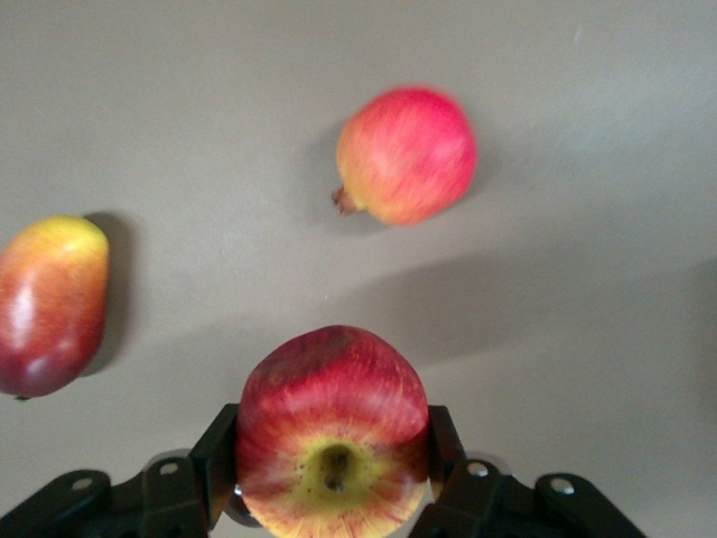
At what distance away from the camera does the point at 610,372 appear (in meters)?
0.305

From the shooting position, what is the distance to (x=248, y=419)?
0.133 m

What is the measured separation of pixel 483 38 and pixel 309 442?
0.262 meters

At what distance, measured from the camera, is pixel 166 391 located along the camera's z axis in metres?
0.314

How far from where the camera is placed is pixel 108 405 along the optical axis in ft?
1.039

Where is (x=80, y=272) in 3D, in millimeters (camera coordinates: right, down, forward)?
(-171, -1, 262)

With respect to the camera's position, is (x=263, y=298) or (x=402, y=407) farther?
(x=263, y=298)

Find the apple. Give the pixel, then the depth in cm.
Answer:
(333, 435), 12.8 cm

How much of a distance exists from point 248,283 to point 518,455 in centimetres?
23.2

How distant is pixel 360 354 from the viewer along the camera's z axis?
140 mm

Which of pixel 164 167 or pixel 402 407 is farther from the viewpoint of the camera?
pixel 164 167

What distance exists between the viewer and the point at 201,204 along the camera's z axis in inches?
11.49

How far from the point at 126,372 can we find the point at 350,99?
0.248m

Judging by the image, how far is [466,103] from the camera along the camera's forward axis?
27.8cm

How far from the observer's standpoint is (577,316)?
299 millimetres

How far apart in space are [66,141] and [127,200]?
5.4 centimetres

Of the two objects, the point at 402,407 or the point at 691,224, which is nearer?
the point at 402,407

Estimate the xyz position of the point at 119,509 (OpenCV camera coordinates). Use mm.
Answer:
(-58, 56, 103)
